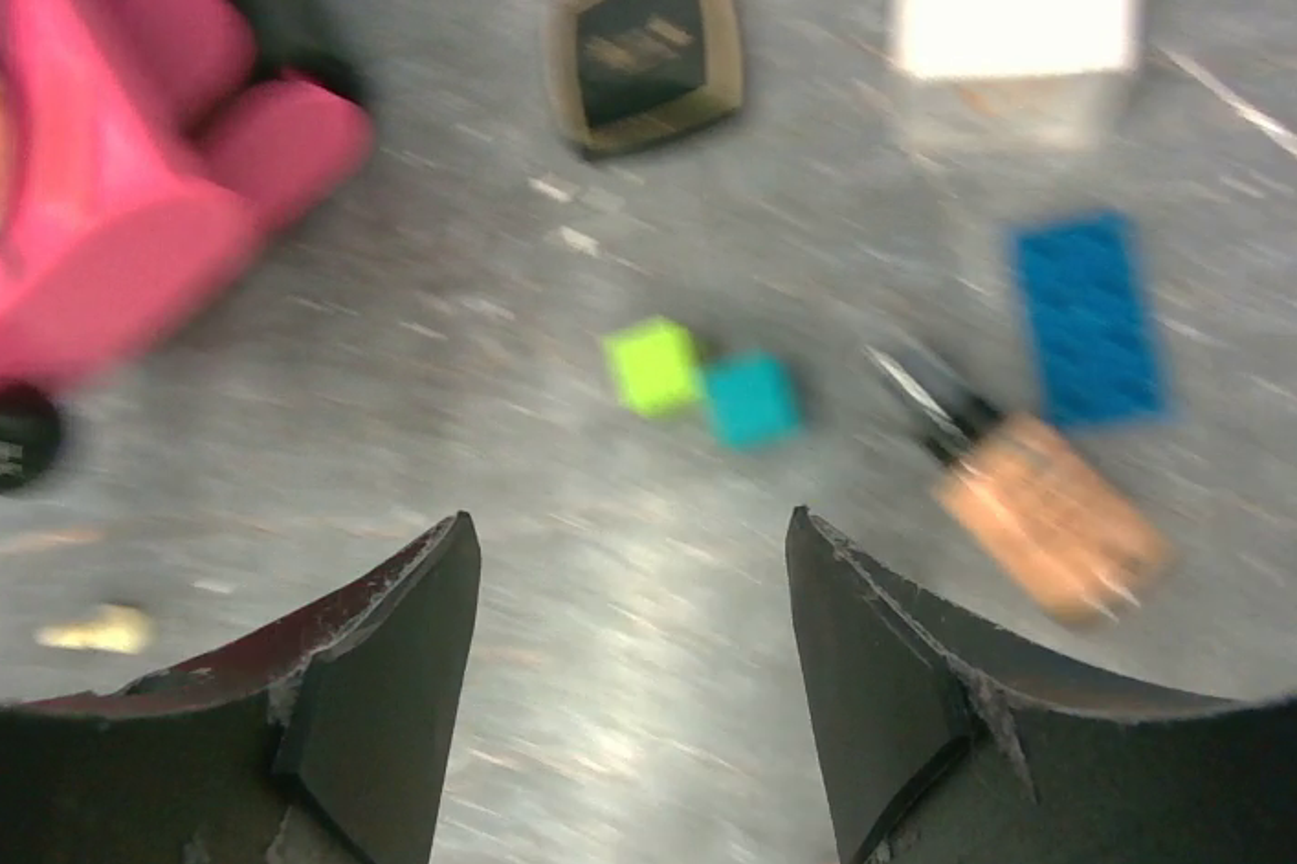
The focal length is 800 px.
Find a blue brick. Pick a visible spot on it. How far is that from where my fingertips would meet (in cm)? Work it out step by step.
Where the fingertips would meet: at (631, 532), depth ≈ 15.0 cm
Blue brick: at (1088, 316), depth ≈ 23.4 cm
Forward = object depth - fingertip depth = 23.4 - 15.0 = 8.4 cm
Right of the fingertips ≈ 13.5 cm
Down from the fingertips ≈ -5.4 cm
Distance = √(forward² + right² + down²) = √(8.4² + 13.5² + (-5.4)²) = 16.8 cm
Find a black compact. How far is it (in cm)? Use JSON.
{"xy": [646, 54], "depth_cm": 28.1}
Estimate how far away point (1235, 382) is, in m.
0.229
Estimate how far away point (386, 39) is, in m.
0.345
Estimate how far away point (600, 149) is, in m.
0.292
